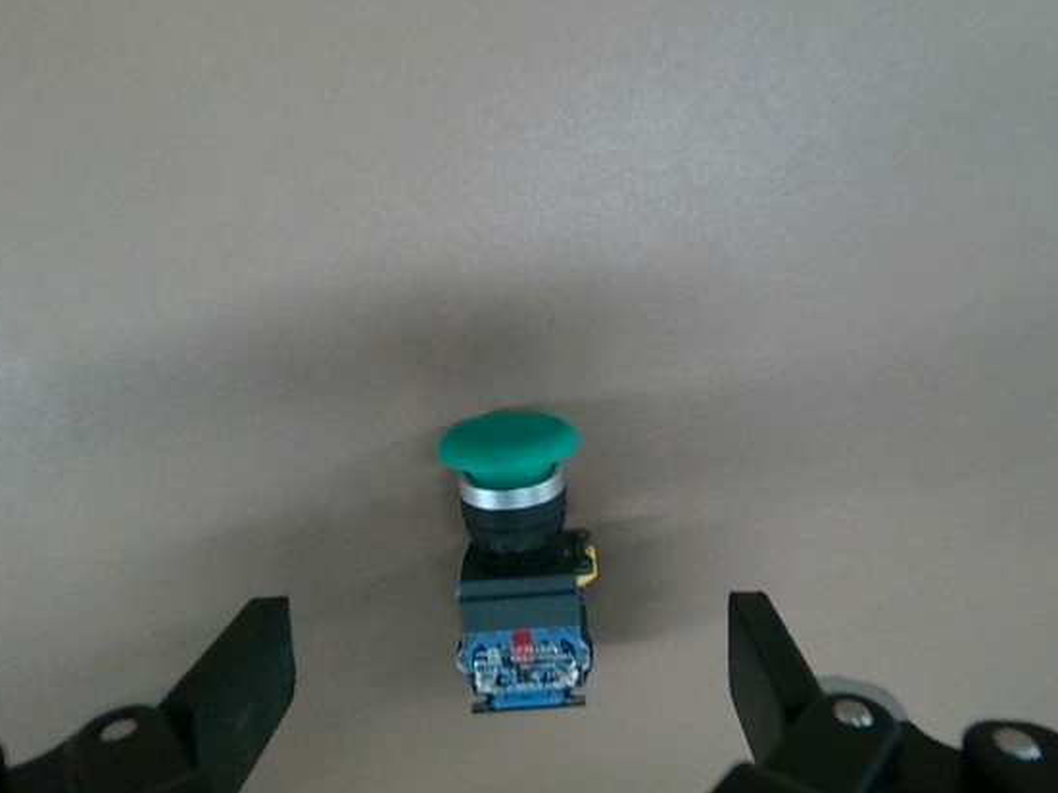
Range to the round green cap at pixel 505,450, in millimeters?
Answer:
The round green cap at pixel 505,450 sits about 204 millimeters away.
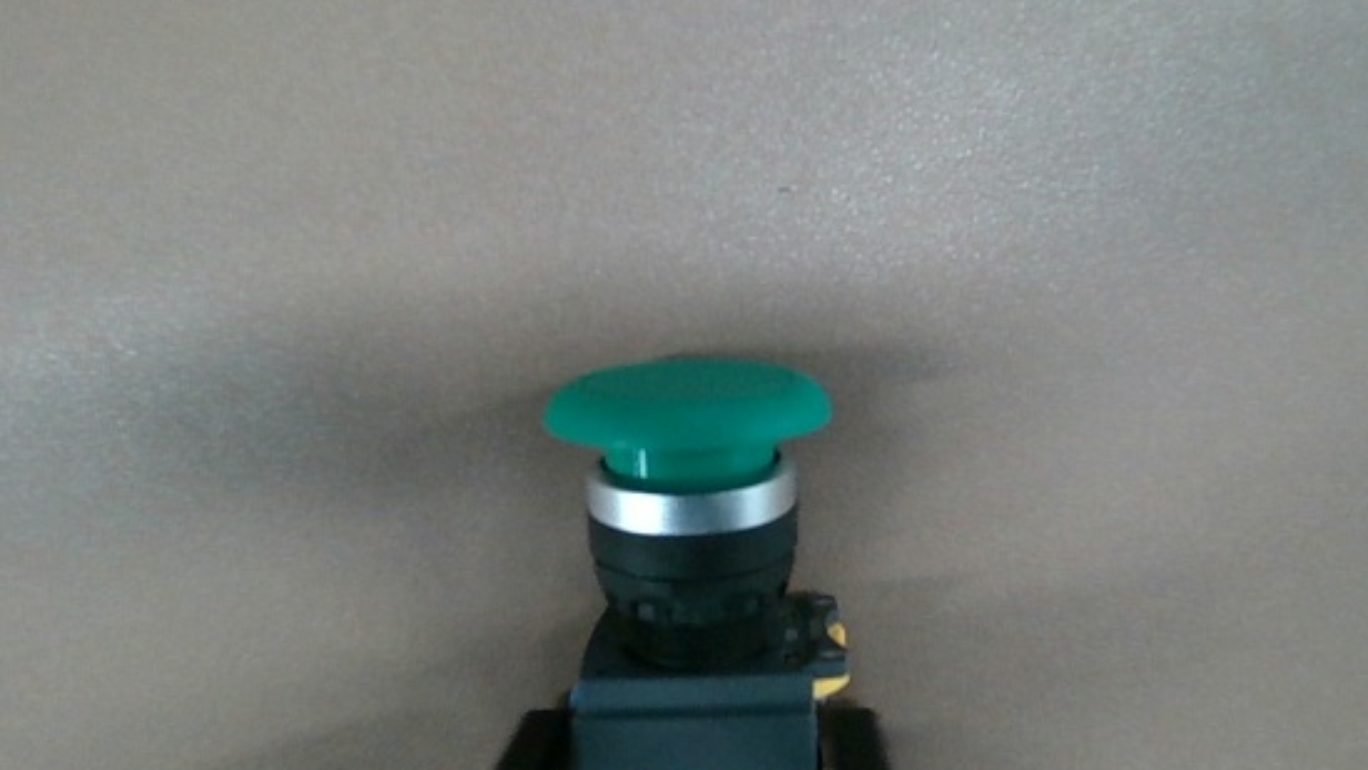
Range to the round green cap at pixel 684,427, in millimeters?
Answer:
The round green cap at pixel 684,427 sits about 130 millimeters away.
